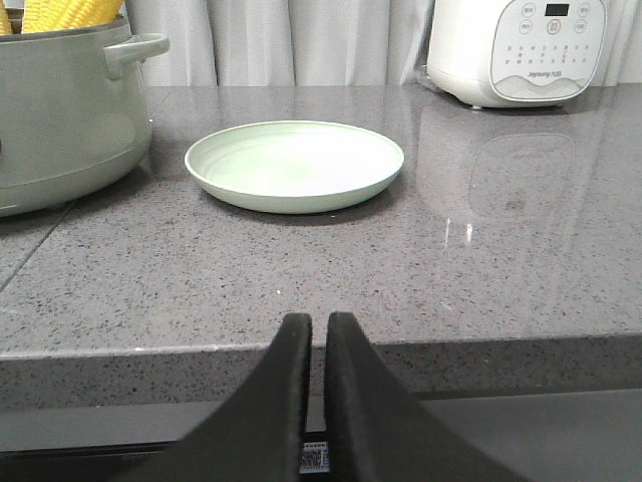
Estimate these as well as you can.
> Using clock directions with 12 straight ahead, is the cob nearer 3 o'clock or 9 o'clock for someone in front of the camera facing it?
3 o'clock
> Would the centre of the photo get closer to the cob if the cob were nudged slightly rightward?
yes
